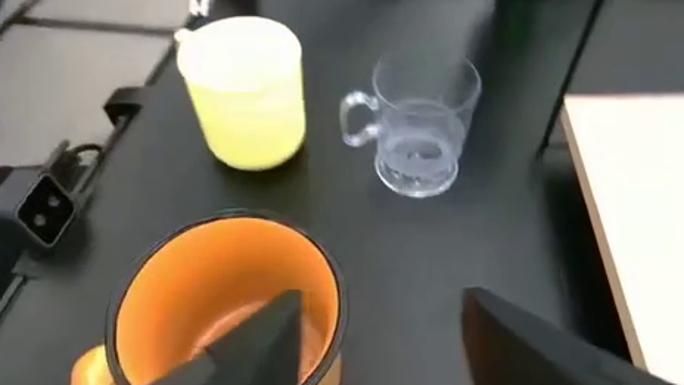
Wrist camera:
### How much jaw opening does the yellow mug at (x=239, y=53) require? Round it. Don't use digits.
Eight centimetres.

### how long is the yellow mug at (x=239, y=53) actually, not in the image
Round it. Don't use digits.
Eleven centimetres.

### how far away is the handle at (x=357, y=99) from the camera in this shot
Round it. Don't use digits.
Thirty-two centimetres.

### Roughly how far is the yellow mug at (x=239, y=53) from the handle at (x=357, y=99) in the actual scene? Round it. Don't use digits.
Nine centimetres.

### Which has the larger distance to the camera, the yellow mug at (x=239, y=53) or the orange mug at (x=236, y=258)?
The yellow mug.

